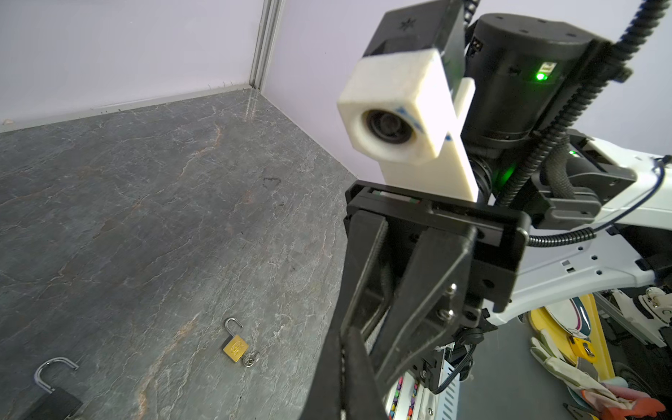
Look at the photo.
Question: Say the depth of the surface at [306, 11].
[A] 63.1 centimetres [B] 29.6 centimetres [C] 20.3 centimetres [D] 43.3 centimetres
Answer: A

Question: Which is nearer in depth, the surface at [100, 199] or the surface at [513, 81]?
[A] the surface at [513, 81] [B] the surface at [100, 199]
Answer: A

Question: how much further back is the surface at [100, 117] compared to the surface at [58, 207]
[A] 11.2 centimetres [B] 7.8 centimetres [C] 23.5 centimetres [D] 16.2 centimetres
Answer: A

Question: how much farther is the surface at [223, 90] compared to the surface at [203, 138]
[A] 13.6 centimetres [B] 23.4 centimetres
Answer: A

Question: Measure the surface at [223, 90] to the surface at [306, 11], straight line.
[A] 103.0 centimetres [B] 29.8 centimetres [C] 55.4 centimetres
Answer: B

